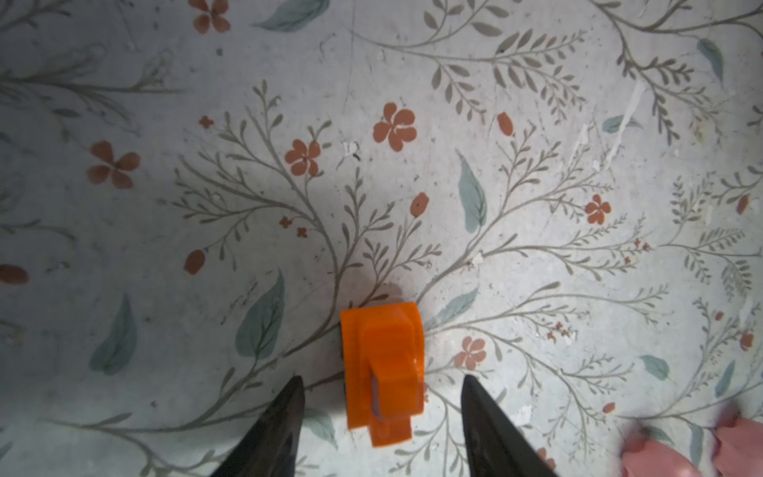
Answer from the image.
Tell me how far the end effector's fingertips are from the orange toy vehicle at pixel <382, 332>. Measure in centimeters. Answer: 2.4cm.
